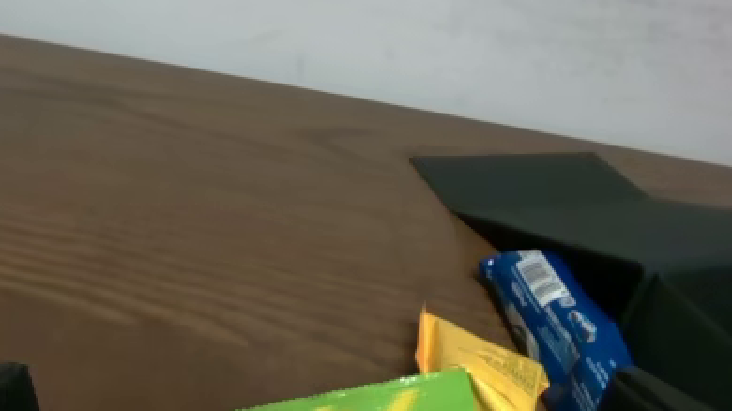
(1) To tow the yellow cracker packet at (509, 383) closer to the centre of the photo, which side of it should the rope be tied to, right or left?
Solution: left
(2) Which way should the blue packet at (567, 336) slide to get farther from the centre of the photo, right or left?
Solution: right
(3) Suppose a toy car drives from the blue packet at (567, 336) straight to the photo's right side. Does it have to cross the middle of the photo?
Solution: no
